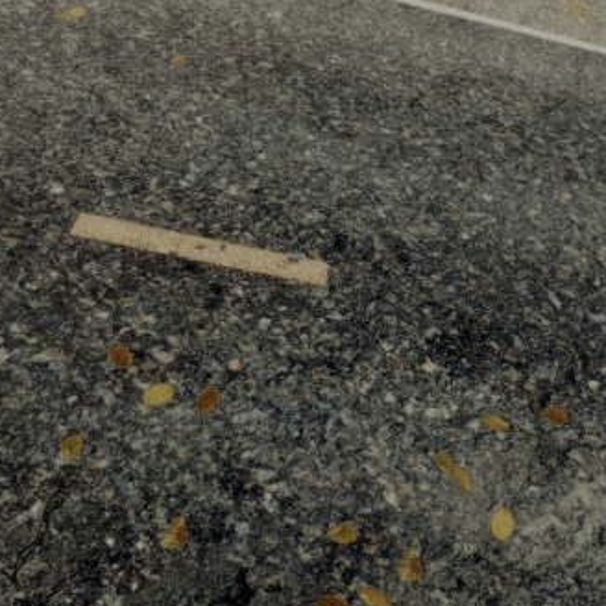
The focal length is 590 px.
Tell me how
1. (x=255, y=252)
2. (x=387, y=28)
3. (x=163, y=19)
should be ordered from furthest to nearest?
(x=387, y=28) > (x=163, y=19) > (x=255, y=252)

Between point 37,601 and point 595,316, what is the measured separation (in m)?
3.38

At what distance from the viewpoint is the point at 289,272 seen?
3.61 m

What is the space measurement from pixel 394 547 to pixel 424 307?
4.61 feet

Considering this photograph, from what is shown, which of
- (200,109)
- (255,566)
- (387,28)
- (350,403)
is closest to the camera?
(255,566)

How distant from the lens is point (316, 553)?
2792mm

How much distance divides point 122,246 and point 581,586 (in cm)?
307

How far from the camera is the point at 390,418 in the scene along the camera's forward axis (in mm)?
3172

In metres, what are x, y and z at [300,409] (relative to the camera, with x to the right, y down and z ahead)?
(0.00, 0.56, 3.16)

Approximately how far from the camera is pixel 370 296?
11.7 ft

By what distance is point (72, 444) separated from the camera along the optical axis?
9.68ft

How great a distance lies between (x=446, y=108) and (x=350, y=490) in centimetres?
324

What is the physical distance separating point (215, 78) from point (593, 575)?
4100 millimetres

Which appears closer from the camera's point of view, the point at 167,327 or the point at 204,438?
the point at 204,438

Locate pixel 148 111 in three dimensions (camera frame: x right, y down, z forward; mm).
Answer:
(-1047, -1338, 4257)

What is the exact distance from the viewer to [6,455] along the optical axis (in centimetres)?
291

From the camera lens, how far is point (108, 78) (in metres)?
4.40

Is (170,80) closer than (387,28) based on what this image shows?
Yes

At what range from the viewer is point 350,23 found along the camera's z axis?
530cm

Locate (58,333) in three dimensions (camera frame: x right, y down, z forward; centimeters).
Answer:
(-125, 16, 326)

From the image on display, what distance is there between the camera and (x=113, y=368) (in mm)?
3186

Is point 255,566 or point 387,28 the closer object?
point 255,566

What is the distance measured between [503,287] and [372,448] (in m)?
1.43
